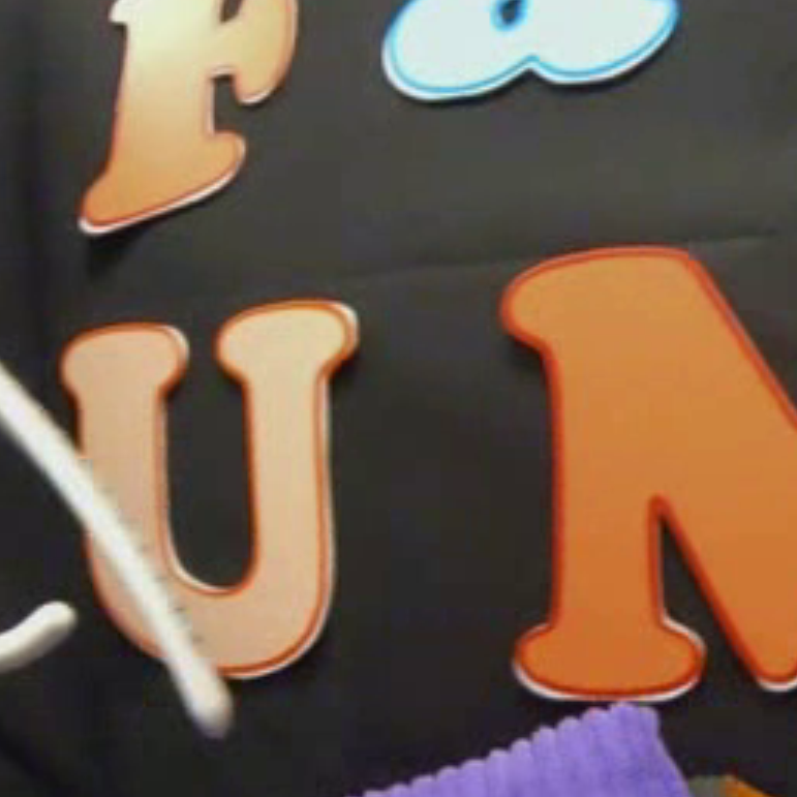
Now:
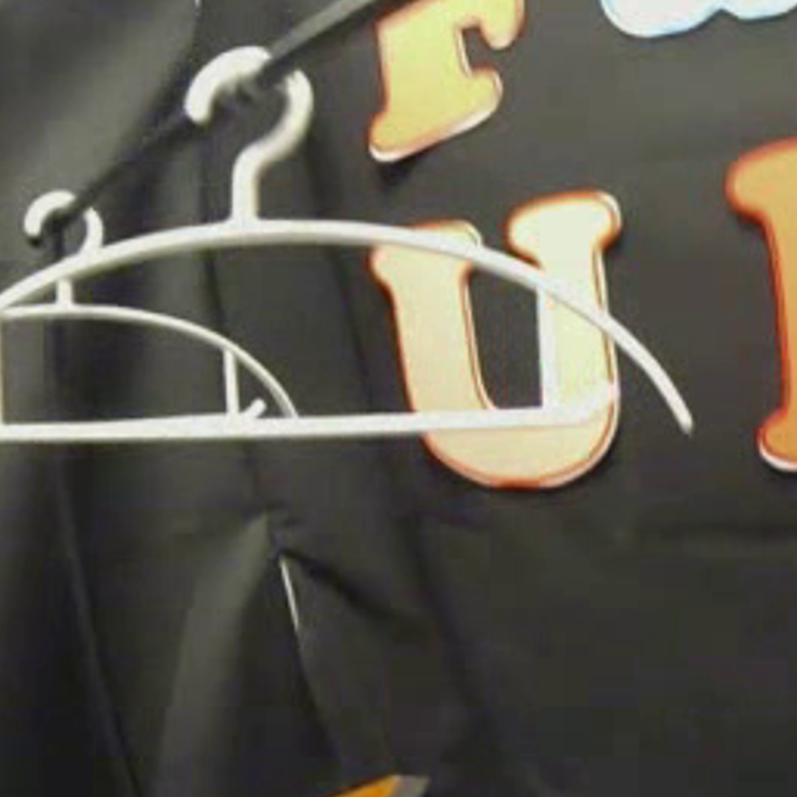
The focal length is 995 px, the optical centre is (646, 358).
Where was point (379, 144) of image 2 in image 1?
[90, 214]
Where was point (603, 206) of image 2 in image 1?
[336, 319]
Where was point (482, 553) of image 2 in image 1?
[166, 741]
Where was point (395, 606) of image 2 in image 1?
[75, 783]
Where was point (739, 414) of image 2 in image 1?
[491, 620]
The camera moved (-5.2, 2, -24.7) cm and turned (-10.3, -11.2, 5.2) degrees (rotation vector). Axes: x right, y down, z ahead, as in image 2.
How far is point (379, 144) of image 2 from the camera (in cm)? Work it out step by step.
Same point in image 1: (90, 214)
Lens distortion: too large to triangulate
Estimated depth ≈ 112.1 cm
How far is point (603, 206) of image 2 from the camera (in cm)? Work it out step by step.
Same point in image 1: (336, 319)
Lens distortion: too large to triangulate
Estimated depth ≈ 97.2 cm
